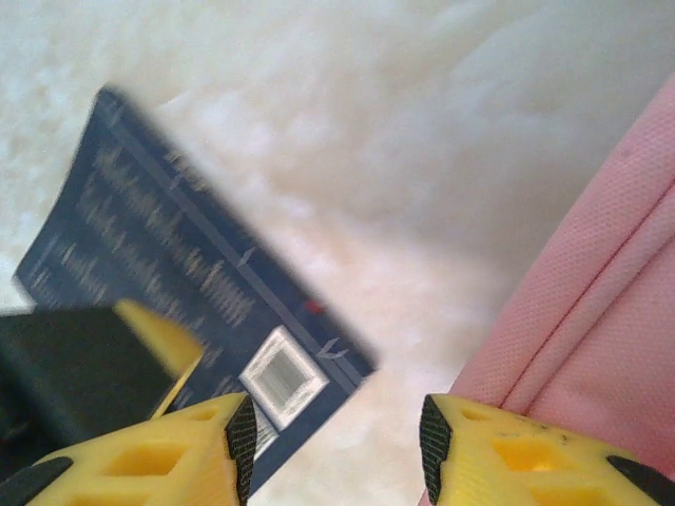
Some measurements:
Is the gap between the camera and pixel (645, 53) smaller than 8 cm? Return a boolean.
False
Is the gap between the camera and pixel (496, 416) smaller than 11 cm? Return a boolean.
True
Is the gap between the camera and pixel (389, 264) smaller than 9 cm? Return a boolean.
False
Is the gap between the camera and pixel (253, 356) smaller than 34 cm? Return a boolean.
True
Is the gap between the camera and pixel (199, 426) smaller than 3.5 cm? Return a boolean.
False
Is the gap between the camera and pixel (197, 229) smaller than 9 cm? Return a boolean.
False
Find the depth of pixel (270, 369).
I'd estimate 18.0 cm.
